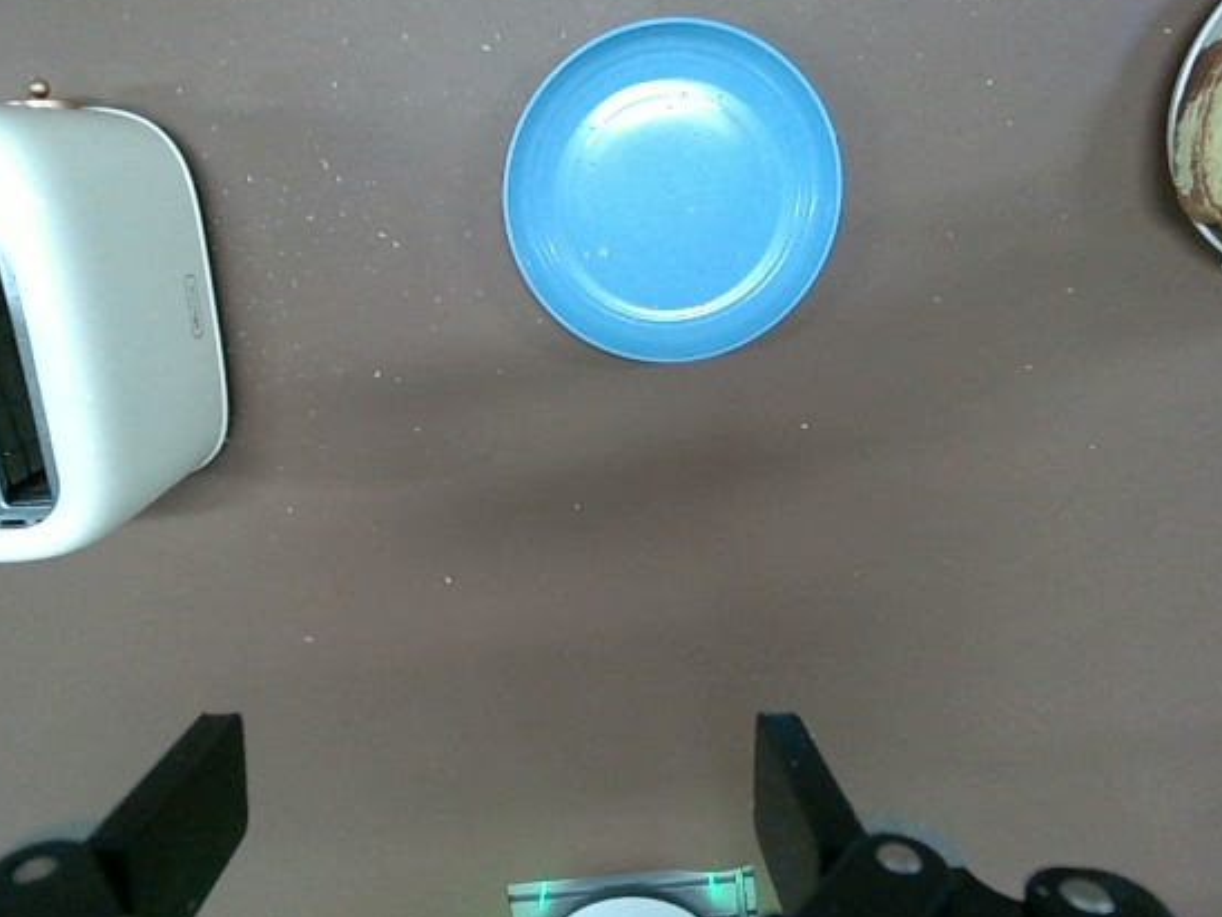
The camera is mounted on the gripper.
Tell me how wide the blue plate at x=672, y=199 is.
=> approx. 7.8 in
how far away is the blue plate at x=672, y=199 from the toaster at x=39, y=215
=> approx. 13.2 in
